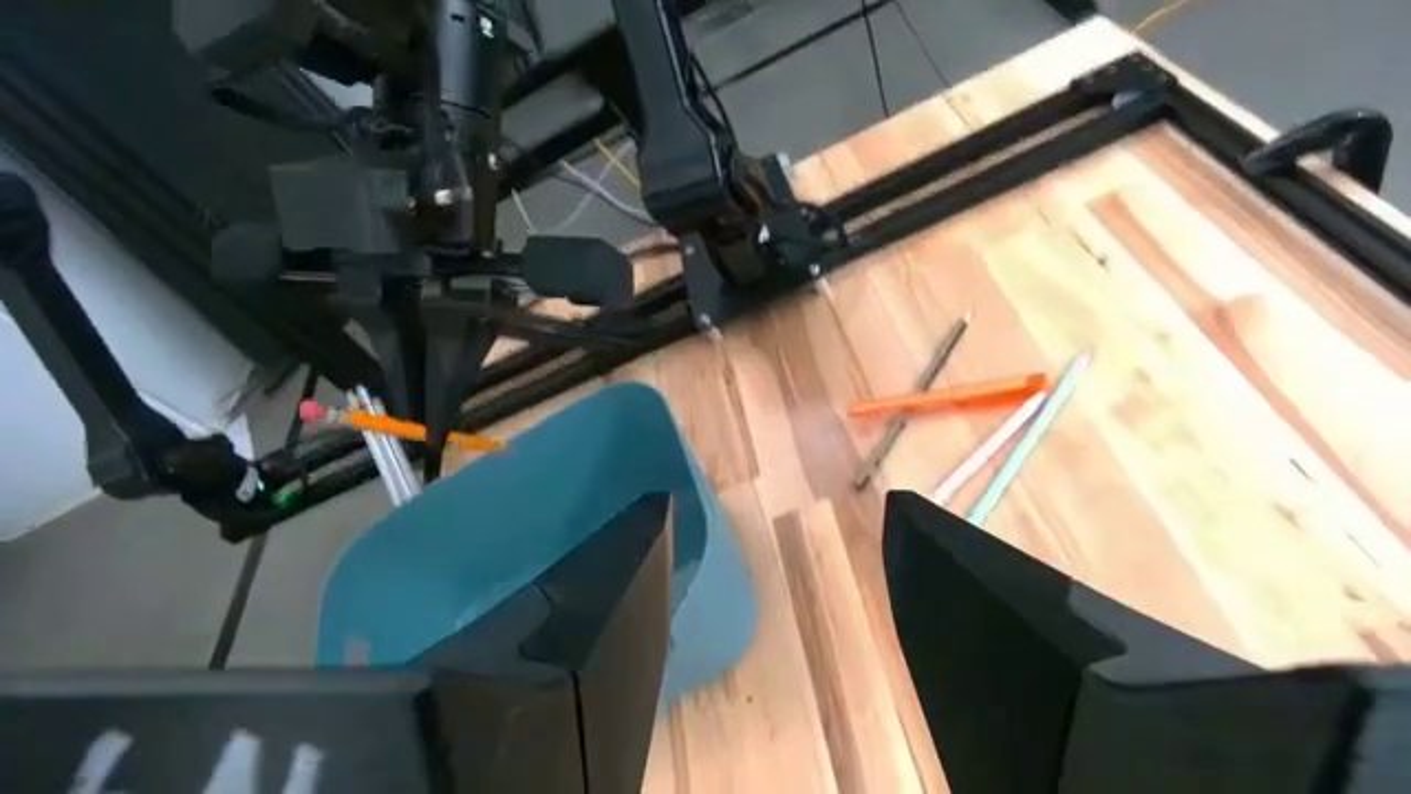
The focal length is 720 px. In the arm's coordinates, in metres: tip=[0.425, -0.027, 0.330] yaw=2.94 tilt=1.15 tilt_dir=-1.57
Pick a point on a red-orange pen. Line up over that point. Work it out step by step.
Red-orange pen: at (949, 398)
Going straight down, the gripper lands: below the image
Offset right in the image: about 0.022 m
Offset up in the image: about 0.288 m
Image right, in the arm's axes = (cos(yaw), sin(yaw)) = (cos(2.94), sin(2.94)) = (-0.980, 0.200)
Image up, in the arm's axes = (-sin(yaw), cos(yaw)) = (-0.200, -0.980)
Move = offset right * image right + offset up * image up = 0.022 * (-0.980, 0.200) + 0.288 * (-0.200, -0.980) = (-0.079, -0.278) m
Target = tip + move = (0.425, -0.027) + (-0.079, -0.278) = (0.346, -0.305) m
Distance to move = sqrt((-0.079)^2 + (-0.278)^2) = 0.289 m
Already lined up (within 0.02 m)? 0.289 >= 0.02, so no
